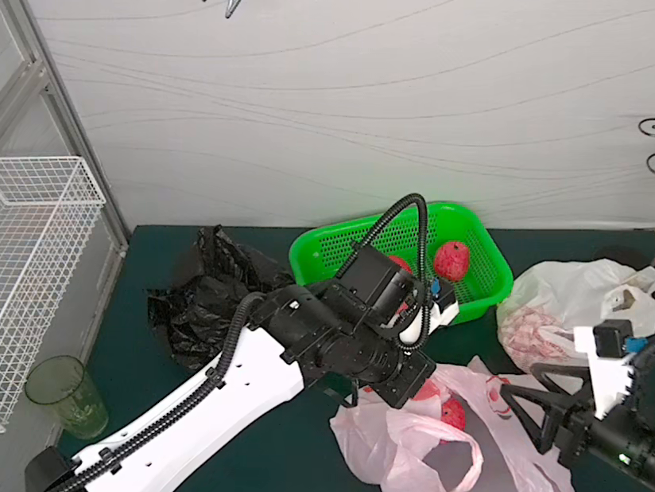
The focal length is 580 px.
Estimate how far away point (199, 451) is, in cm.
46.0
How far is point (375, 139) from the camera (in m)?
1.110
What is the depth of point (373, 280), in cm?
55.9
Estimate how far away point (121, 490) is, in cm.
42.2
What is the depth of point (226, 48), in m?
0.958
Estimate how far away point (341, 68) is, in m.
0.974
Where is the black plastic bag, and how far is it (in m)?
(218, 283), 0.976 m
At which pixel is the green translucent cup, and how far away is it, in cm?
(56, 381), 85.8 cm
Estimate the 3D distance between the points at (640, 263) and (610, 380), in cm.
58.7
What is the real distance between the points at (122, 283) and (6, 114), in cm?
40.8
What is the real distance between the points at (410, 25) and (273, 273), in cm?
46.6
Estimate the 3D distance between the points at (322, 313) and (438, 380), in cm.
26.9
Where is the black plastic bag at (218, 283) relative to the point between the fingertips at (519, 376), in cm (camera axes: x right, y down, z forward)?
-42.7, -10.6, 32.6
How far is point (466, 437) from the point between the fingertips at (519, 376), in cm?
9.1
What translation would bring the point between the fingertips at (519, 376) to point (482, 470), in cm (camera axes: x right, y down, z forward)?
-4.9, 9.1, -4.6
